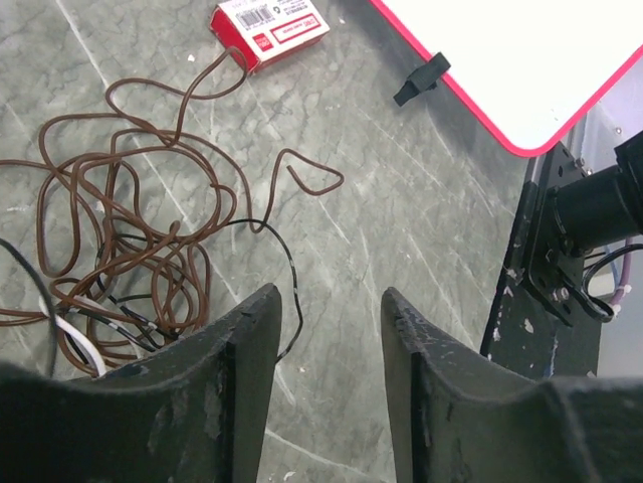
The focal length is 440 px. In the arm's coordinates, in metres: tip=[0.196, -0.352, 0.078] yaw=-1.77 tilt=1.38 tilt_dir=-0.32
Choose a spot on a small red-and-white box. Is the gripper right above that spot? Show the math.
Small red-and-white box: at (269, 27)
Spot straight below the gripper: (249, 335)
Gap right in the picture ≈ -0.019 m (measured in the arm's xy plane; from this camera angle, the point appears right of the landing spot)
Gap up in the picture ≈ 0.172 m
Picture right, in the arm's axes = (cos(yaw), sin(yaw)) = (cos(-1.77), sin(-1.77)) = (-0.198, -0.980)
Picture up, in the arm's axes = (-sin(yaw), cos(yaw)) = (0.980, -0.198)
Move = gap right × picture right + gap up × picture up = -0.019 × (-0.198, -0.980) + 0.172 × (0.980, -0.198) = (0.172, -0.015) m
Target = tip + move = (0.196, -0.352) + (0.172, -0.015) = (0.368, -0.367) m
Length of the move = √(0.172² + (-0.015)²) = 0.173 m
Lined up (within 0.02 m)? 0.173 ≥ 0.02, so no
